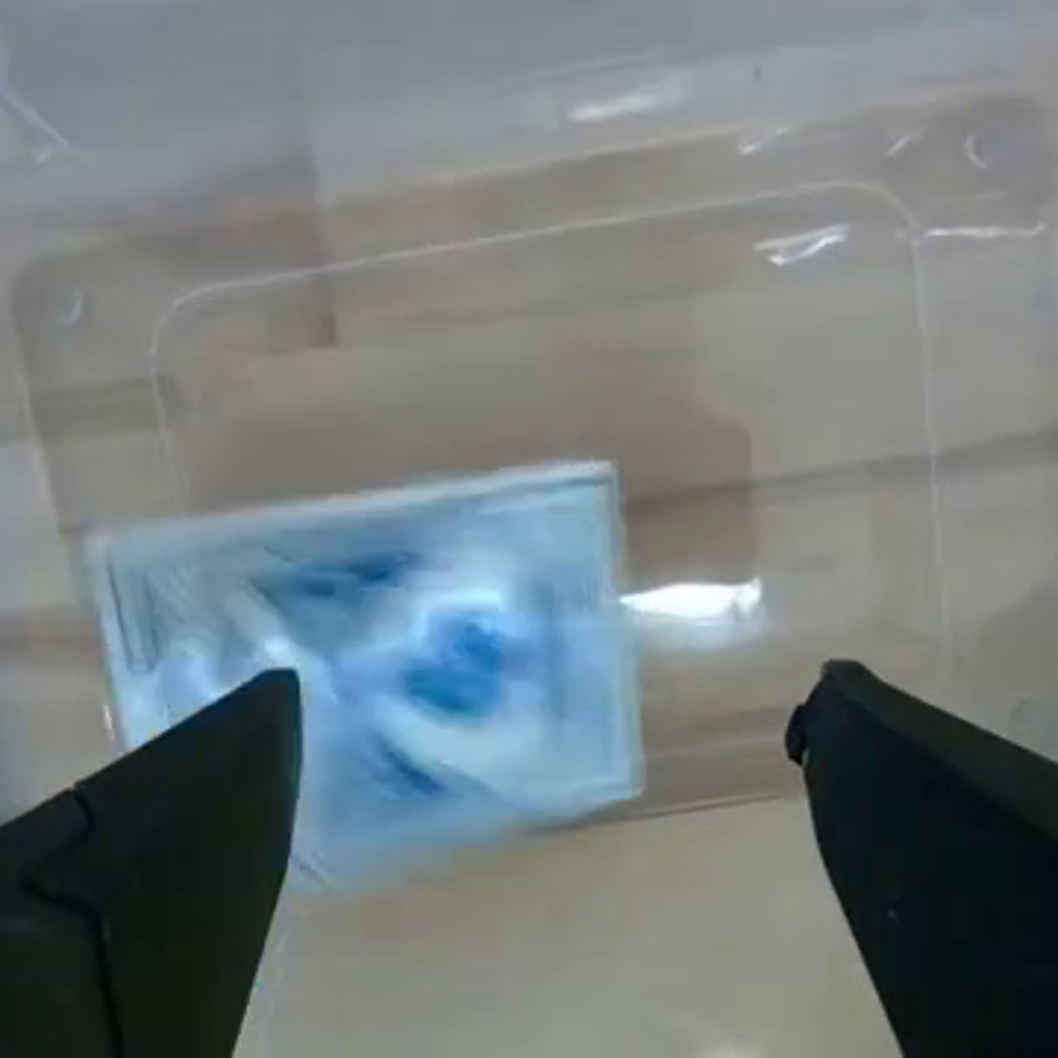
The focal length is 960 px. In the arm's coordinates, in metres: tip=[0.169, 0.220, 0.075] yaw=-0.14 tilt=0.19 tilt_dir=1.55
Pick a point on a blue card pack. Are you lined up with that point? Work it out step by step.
Blue card pack: pixel (424, 592)
Where the gripper would land: (526, 588)
Error right in the image ≈ -0.018 m
Error up in the image ≈ -0.001 m
Image right, in the arm's axes = (cos(yaw), sin(yaw)) = (cos(-0.14), sin(-0.14)) = (0.990, -0.140)
Image up, in the arm's axes = (-sin(yaw), cos(yaw)) = (0.140, 0.990)
Move = error right * image right + error up * image up = -0.018 * (0.990, -0.140) + (-0.001) * (0.140, 0.990) = (-0.018, 0.002) m
Goal = tip + move = (0.169, 0.220) + (-0.018, 0.002) = (0.151, 0.222) m
Distance to move = sqrt((-0.018)^2 + 0.002^2) = 0.018 m
Lined up (within 0.02 m)? 0.018 < 0.02, so yes
